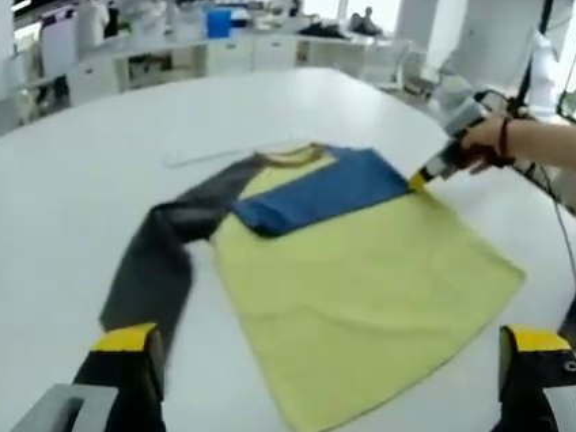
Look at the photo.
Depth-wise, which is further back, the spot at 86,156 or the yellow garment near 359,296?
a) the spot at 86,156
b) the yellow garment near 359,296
a) the spot at 86,156

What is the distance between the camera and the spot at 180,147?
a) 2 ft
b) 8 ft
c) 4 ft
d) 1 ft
a) 2 ft

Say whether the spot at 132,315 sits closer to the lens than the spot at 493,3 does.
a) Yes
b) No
a) Yes

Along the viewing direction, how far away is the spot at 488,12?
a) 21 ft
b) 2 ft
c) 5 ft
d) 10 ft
d) 10 ft

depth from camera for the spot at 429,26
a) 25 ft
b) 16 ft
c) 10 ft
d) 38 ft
c) 10 ft

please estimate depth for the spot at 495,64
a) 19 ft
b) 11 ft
b) 11 ft

